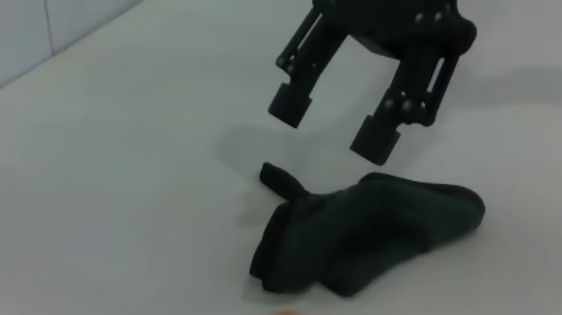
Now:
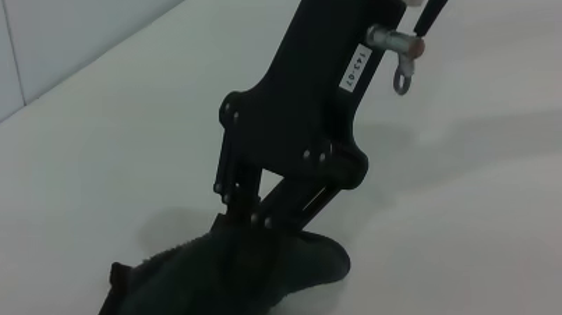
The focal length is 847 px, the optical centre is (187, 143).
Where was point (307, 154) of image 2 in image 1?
moved
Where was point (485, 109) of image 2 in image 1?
[507, 85]
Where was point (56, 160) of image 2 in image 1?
[84, 111]
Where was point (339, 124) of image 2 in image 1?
moved
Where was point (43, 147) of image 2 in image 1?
[72, 96]
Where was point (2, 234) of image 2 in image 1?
[31, 179]
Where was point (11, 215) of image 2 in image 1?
[41, 161]
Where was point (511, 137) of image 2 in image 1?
[530, 114]
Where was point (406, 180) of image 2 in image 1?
[426, 150]
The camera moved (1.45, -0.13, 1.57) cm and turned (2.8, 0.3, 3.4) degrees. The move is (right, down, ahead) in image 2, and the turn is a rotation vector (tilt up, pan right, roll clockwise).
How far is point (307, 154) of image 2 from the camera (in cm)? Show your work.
Same point in image 1: it moved, so can't triangulate
Estimated depth ≈ 38.8 cm
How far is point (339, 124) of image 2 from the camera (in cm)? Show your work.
Same point in image 1: it moved, so can't triangulate
Estimated depth ≈ 39.3 cm
